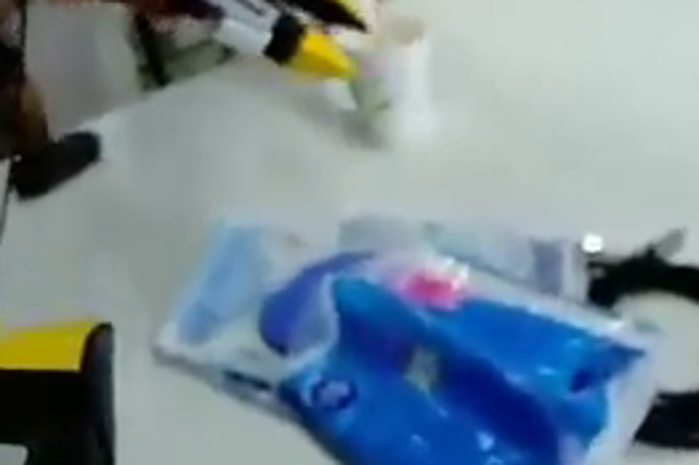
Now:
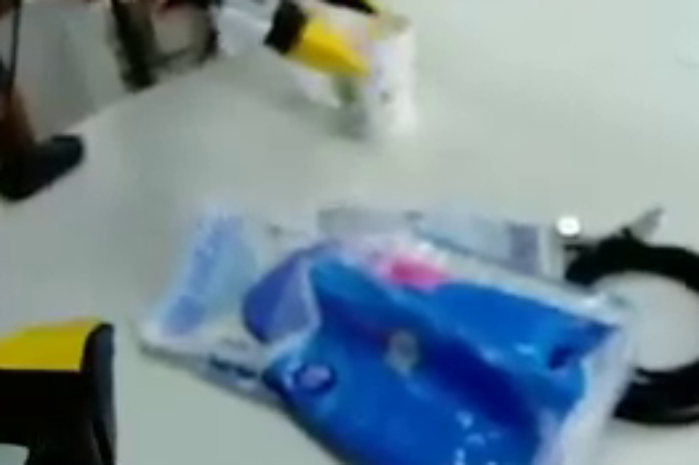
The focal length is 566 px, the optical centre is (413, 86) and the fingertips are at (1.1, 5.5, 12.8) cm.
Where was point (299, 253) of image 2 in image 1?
[319, 266]
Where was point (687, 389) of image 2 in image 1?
out of view
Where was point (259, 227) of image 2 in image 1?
[277, 236]
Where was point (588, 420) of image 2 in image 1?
[610, 444]
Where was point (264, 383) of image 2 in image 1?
[280, 396]
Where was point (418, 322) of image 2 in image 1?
[439, 340]
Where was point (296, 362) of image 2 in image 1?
[315, 377]
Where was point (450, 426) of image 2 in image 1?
[470, 446]
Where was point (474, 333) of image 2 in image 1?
[496, 354]
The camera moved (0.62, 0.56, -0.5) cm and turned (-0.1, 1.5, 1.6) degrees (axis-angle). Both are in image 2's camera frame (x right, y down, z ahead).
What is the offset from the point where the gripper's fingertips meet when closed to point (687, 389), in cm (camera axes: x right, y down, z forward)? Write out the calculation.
Match in image 1: out of view, so can't triangulate
Depth ~ 19.1 cm
Right of the camera ~ 11.4 cm
Down from the camera ~ 12.7 cm
Offset = (right, down, depth) - fingertips = (11.4, 12.7, 19.1) - (1.1, 5.5, 12.8) = (10.3, 7.2, 6.3) cm
Would closing now pinch that exact spot? no
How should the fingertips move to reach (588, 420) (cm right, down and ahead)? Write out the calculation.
Match in image 1: (610, 444)
Lens distortion: too large to triangulate
Depth ~ 15.5 cm
Right of the camera ~ 5.7 cm
Down from the camera ~ 10.9 cm
Offset = (right, down, depth) - fingertips = (5.7, 10.9, 15.5) - (1.1, 5.5, 12.8) = (4.6, 5.4, 2.7) cm
Would closing now pinch that exact spot? no
